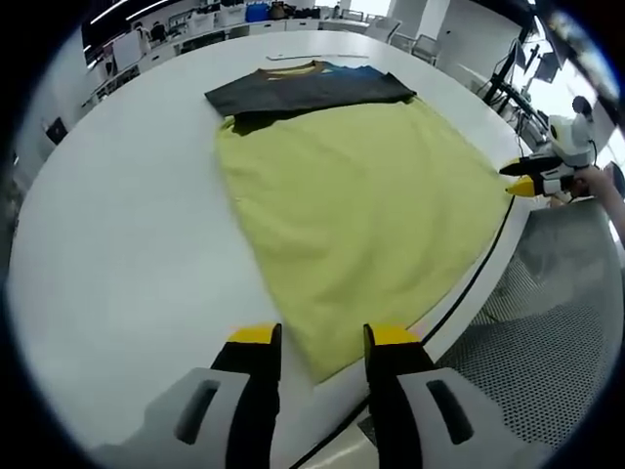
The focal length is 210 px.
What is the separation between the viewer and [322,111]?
0.227 meters

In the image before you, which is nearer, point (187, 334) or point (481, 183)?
point (187, 334)

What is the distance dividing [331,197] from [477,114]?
53.2 cm

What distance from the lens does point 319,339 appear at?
0.386ft

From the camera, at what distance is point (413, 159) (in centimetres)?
20.5

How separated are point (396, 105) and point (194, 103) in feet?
1.070

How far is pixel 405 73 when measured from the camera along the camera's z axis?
39.1cm

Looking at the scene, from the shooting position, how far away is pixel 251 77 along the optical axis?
26.8cm

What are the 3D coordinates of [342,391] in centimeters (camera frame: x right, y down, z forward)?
(1.3, 9.9, 10.4)

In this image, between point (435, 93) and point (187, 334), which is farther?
point (435, 93)

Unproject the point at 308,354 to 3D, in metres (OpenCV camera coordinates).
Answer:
(-0.008, 0.073, 0.113)

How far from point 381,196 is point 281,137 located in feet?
0.386

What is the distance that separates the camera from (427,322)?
130 millimetres

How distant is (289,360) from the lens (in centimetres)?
11.1

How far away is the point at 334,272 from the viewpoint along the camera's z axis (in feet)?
0.451

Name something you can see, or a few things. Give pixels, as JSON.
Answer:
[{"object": "desk", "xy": [117, 244]}]

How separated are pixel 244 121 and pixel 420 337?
0.264 m

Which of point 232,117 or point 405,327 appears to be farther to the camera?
point 232,117
